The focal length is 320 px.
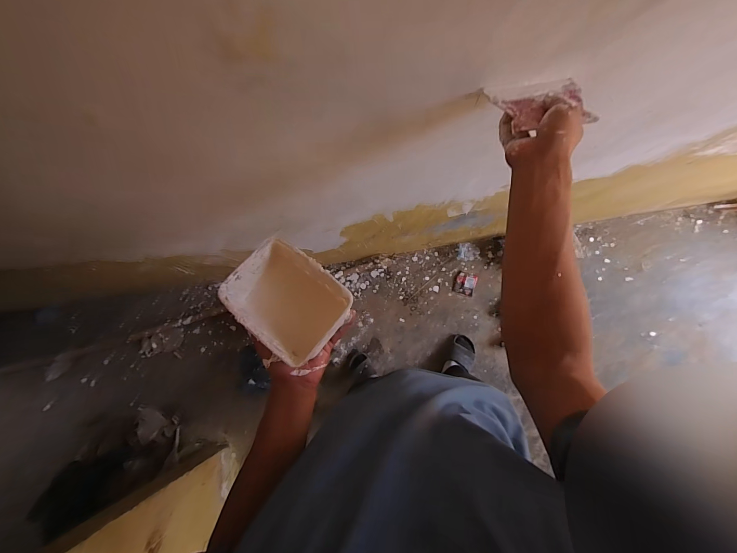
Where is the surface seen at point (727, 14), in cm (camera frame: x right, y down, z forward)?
(42.8, -31.2, 38.7)

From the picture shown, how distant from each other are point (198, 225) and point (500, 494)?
116.0cm

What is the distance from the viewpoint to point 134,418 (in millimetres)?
1379

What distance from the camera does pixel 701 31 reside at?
1.333 ft

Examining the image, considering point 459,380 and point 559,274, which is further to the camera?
point 459,380

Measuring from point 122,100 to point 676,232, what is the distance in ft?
6.225

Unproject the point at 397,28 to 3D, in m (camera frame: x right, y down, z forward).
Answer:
(0.032, -0.266, 0.349)

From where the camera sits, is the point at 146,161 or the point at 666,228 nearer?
the point at 146,161

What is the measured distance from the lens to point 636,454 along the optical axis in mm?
1214

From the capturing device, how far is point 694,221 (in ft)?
4.143

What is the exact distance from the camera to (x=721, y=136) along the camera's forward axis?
0.719m

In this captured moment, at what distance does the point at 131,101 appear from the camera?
836 millimetres

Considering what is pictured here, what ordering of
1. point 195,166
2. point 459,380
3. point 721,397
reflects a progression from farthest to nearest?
point 721,397
point 195,166
point 459,380

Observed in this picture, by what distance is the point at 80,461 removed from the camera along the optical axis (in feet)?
4.200

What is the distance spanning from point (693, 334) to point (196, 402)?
79.63 inches

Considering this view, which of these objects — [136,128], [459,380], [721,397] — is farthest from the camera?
[721,397]

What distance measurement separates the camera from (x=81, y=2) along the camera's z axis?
68.6cm

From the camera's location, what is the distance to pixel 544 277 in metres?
0.361

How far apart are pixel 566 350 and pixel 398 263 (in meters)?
1.083

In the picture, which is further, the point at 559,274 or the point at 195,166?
the point at 195,166

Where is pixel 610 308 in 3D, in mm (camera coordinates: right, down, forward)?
(966, 128, 1298)

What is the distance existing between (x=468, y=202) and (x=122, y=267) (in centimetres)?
129.3

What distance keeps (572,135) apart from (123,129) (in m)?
1.017
